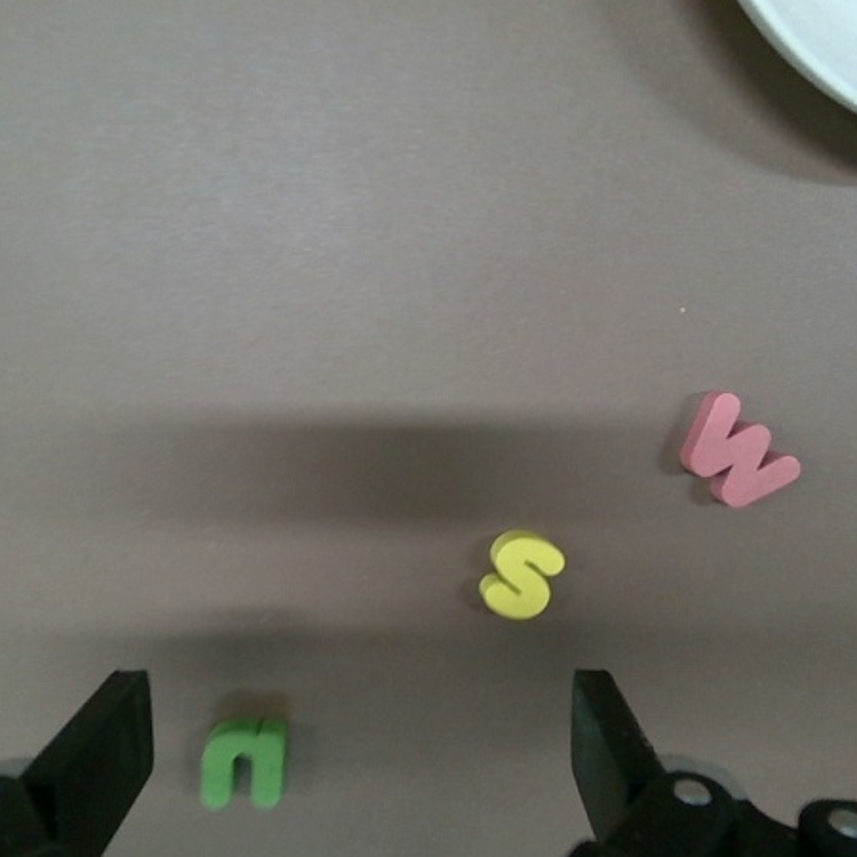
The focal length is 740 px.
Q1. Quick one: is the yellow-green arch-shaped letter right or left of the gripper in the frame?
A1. left

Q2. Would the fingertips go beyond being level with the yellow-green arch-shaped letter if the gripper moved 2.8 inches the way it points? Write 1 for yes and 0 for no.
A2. 1

